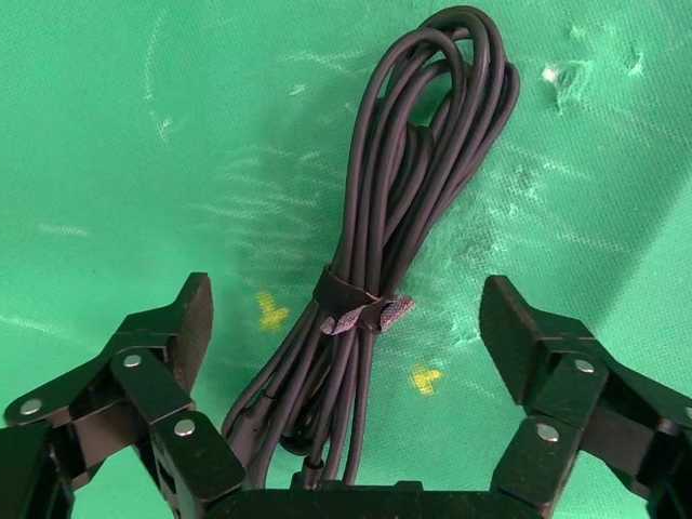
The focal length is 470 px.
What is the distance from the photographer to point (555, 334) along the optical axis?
0.13 m

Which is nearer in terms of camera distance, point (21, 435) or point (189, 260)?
point (21, 435)

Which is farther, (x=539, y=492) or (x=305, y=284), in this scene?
(x=305, y=284)

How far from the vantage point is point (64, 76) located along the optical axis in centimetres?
19.8

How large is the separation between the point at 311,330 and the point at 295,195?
0.06m

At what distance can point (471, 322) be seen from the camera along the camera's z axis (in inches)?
8.51

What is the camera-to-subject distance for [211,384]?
0.23m

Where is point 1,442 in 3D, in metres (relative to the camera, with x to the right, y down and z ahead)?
(-0.064, 0.034, 0.083)

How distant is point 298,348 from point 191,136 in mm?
103

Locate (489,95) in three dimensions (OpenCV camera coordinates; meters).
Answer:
(0.051, -0.059, 0.172)

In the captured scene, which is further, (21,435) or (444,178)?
(444,178)

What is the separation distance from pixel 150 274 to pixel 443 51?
0.16m

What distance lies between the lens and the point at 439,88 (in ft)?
0.62

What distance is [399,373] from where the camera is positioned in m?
0.22

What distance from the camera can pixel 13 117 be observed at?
20.1 cm

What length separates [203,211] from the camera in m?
0.21

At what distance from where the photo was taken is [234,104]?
200 millimetres

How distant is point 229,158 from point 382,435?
14.9 centimetres

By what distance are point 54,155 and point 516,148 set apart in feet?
0.66

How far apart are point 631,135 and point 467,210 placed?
0.07 metres

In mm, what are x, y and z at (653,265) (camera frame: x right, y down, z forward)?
(132, 3, 208)
